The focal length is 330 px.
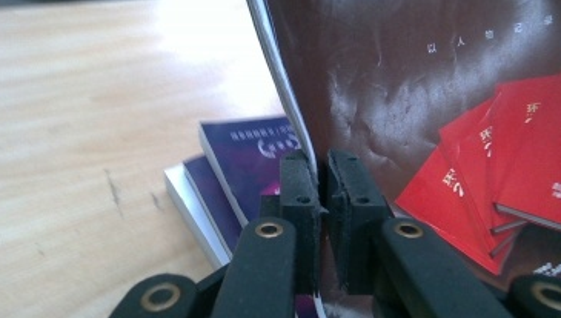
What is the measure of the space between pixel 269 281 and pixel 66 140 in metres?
0.233

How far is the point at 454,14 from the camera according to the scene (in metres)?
0.150

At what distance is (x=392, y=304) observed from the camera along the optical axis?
7.1 cm

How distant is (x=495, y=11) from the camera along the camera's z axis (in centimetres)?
15.0

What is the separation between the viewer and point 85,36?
12.96 inches

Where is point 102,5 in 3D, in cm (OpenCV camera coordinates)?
(-20.4, -17.6, 38.0)

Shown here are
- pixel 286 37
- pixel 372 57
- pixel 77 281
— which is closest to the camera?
pixel 286 37

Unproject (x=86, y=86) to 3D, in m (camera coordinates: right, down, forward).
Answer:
(-0.160, -0.060, 0.276)

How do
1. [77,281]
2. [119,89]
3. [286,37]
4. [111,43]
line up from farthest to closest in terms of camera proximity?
1. [111,43]
2. [119,89]
3. [77,281]
4. [286,37]

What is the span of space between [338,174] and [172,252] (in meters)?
0.132

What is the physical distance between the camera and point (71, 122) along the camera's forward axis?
24.6 centimetres

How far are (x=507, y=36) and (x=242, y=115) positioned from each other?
190 millimetres

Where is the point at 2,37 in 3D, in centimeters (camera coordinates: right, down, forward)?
(-25.5, -11.1, 30.5)

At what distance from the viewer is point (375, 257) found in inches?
3.02

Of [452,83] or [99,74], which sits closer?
[452,83]

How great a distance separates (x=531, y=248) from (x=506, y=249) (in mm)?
11

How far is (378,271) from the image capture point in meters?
0.076

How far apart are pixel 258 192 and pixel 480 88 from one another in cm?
12.2

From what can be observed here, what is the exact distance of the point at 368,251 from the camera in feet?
0.259

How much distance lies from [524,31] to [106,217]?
0.785ft

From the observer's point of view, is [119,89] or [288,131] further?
[119,89]

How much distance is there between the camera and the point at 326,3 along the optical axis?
0.419 feet

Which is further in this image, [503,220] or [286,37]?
[503,220]
